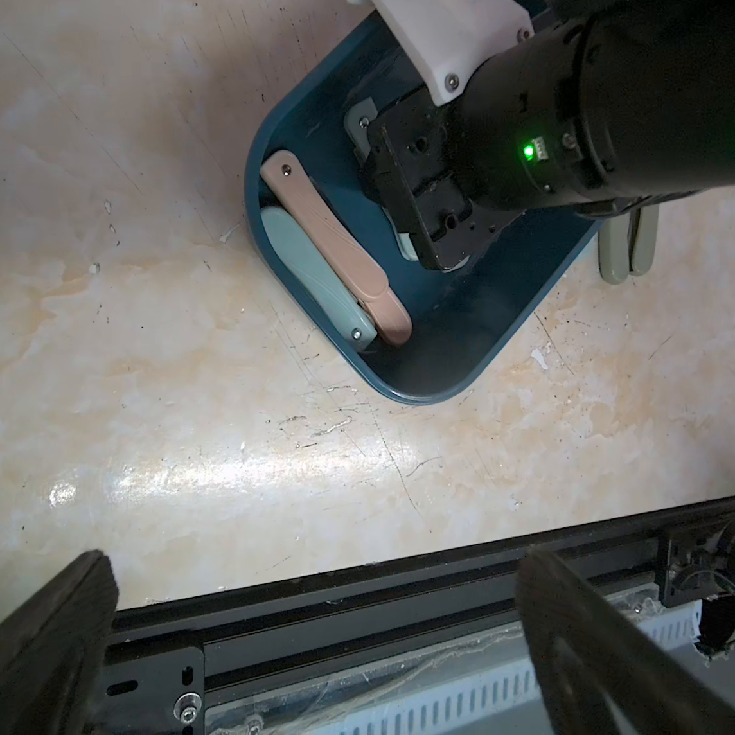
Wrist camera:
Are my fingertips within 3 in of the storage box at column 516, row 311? nope
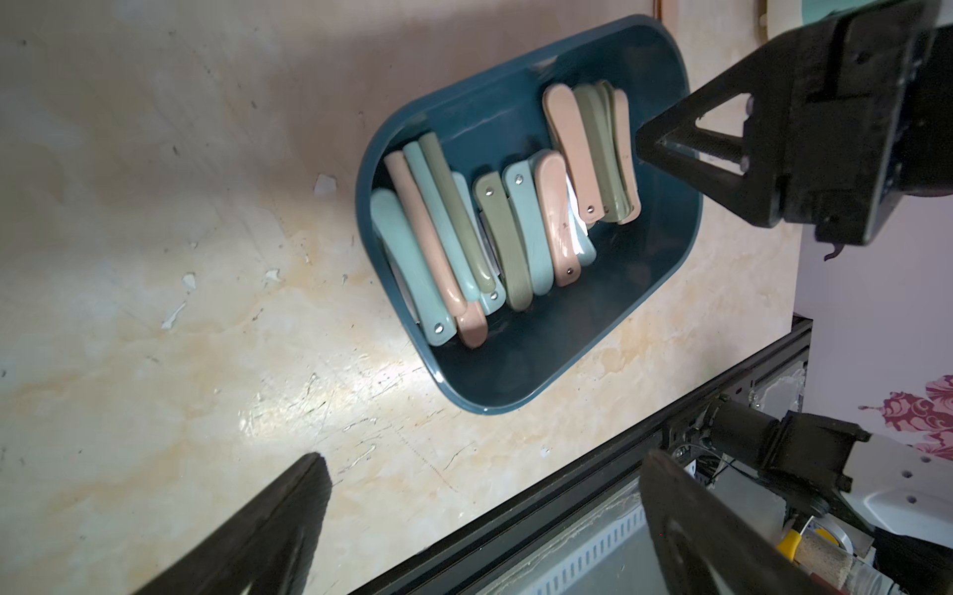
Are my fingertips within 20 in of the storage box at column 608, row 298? yep
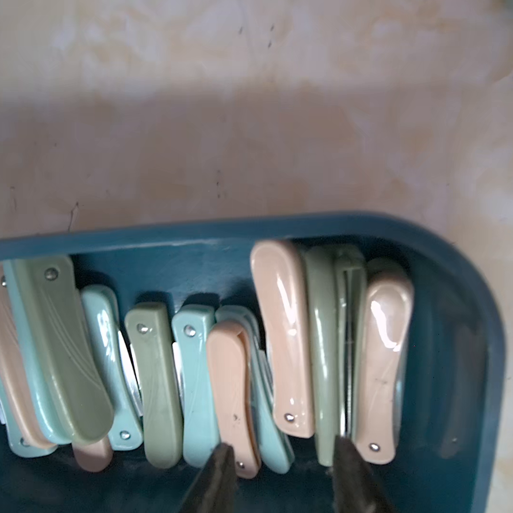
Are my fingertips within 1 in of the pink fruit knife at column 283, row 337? nope
